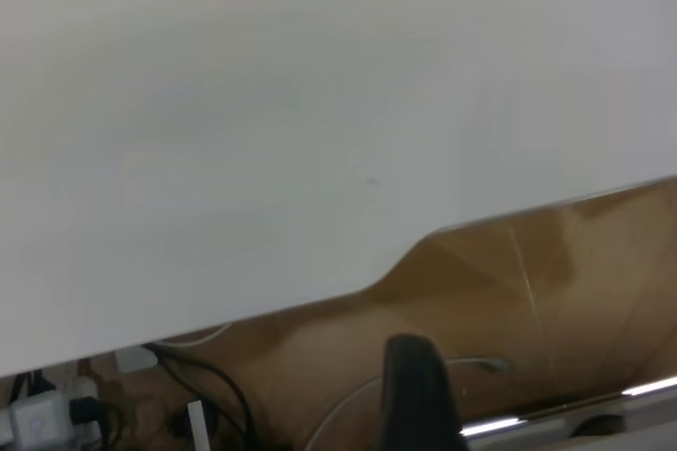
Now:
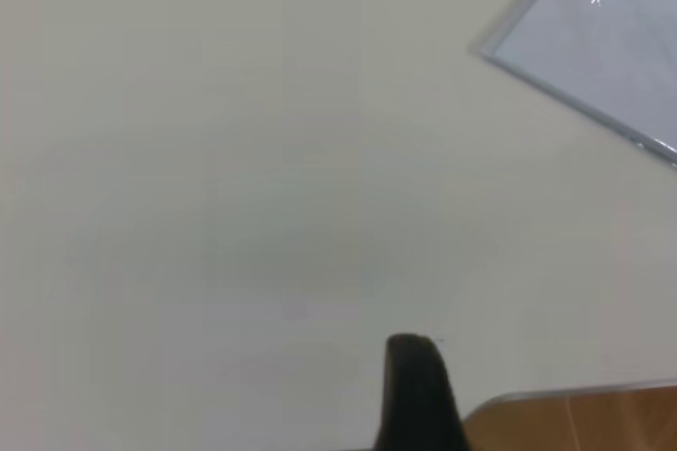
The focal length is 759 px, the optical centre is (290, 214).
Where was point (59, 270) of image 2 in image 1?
out of view
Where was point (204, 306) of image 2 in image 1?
[115, 176]
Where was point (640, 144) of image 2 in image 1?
out of view
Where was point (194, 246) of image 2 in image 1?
[92, 110]
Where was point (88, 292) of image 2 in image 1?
out of view
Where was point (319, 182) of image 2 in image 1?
[224, 17]
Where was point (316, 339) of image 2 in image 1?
[242, 197]
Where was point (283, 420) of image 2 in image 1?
[219, 286]
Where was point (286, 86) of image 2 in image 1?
out of view
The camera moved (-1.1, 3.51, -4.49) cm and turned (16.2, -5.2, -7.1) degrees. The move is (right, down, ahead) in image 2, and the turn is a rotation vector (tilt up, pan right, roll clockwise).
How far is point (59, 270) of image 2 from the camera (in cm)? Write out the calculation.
Same point in image 1: out of view, so can't triangulate
Estimated depth: about 50.3 cm
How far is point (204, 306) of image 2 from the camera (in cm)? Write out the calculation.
Same point in image 1: (115, 176)
Lens distortion: small
Without the rotation = (115, 176) rotated by (-16.2, 5.2, 7.1) degrees = (176, 375)
Parallax in y = 375 - 306 = 69 px
Pixels from centre = 375 - 214 = 161 px
Depth = (focal length * move down - pixels from centre * move ahead) / parallax = (759 * 3.51 - 161 * (-4.49)) / 69 = (2664.09 - (-722.89)) / 69 = 3386.98 / 69 = 49.1 cm
